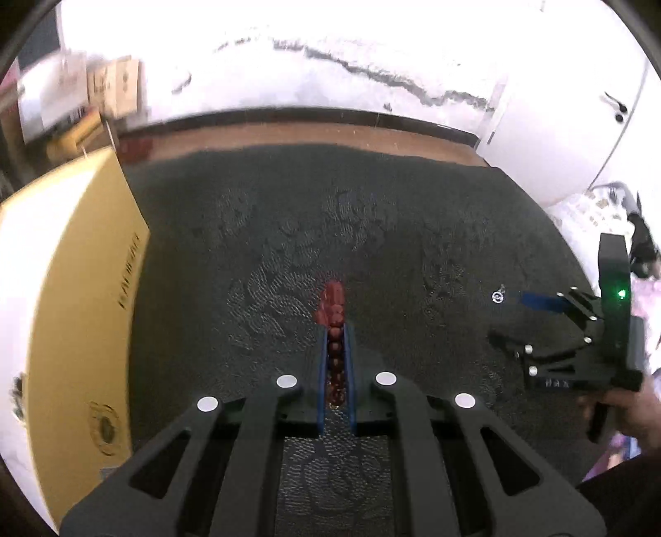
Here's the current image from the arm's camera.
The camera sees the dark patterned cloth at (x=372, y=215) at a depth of two hundred seventy-five millimetres.
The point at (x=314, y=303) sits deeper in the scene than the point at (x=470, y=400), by one hundred forty-one millimetres.
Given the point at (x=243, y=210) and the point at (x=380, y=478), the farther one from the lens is the point at (x=243, y=210).
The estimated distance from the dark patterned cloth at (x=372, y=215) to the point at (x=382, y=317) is one hundred twenty-two millimetres.
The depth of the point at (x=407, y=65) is one thousand seventy-one millimetres.
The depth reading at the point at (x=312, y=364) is ninety-one millimetres.
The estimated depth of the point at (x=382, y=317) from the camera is two hundred six millimetres.
